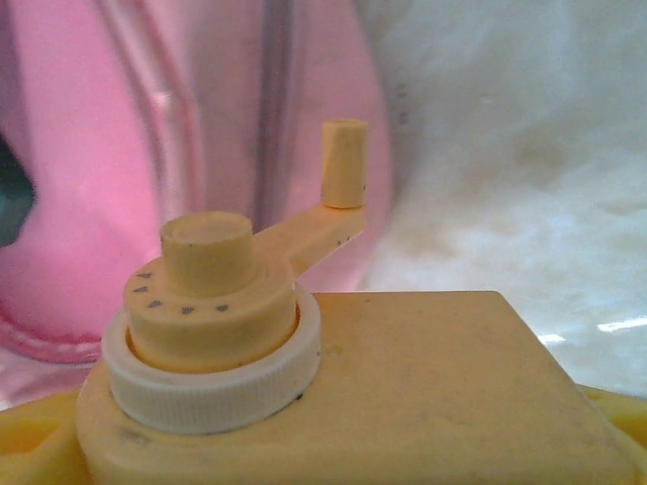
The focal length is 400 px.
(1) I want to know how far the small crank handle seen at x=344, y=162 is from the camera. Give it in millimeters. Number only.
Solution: 116
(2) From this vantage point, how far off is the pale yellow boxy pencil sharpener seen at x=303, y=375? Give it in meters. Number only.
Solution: 0.064
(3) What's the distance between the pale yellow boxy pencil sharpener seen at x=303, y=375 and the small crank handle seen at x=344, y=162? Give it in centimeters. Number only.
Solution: 6.9
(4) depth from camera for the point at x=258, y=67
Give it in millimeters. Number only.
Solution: 165
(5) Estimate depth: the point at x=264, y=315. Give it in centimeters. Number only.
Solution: 6.2
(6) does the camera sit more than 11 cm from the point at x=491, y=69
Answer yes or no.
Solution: Yes.
